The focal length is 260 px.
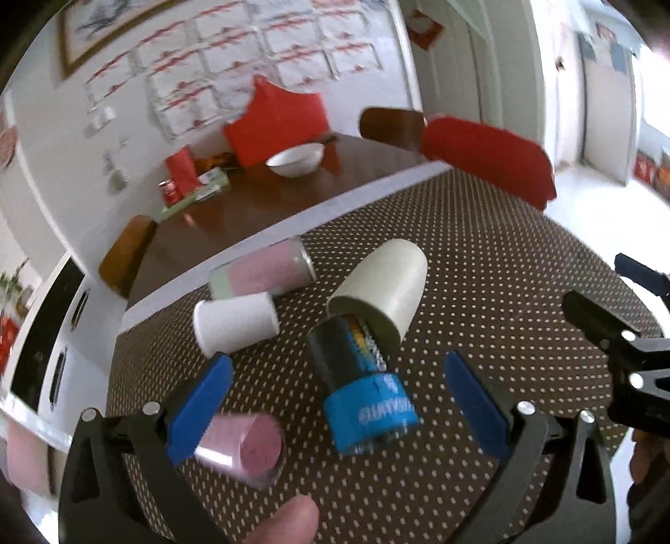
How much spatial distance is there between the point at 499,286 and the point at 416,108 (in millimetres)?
1455

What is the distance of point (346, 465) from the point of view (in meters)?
0.184

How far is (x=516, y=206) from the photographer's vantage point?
36.4 cm

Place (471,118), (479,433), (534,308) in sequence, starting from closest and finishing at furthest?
(479,433), (534,308), (471,118)

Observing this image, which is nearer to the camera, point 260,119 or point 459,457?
point 459,457

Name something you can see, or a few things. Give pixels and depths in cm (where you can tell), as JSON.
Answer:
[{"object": "white cup", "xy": [237, 322], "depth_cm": 26.8}, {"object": "cream cup", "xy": [385, 293], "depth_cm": 22.0}, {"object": "blue band", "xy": [362, 389]}, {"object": "white bowl", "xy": [295, 159]}, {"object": "pink-and-green cup", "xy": [264, 274], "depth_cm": 31.1}, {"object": "red box", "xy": [277, 121], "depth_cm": 86.6}]

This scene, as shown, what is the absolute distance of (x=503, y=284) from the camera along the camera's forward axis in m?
0.270

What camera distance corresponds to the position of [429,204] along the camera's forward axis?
427mm

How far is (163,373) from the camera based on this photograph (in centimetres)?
29.9

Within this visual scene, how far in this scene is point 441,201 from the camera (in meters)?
0.425

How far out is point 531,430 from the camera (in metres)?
0.050

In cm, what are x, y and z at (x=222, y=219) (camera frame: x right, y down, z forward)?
(-30.3, -16.1, 62.1)

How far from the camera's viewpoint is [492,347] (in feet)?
0.738

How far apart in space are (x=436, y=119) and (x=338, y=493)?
2.884ft

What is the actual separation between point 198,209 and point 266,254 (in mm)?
604

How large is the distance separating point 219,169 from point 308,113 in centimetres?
43.6

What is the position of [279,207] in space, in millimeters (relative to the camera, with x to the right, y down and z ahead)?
(-131, -165, 566)
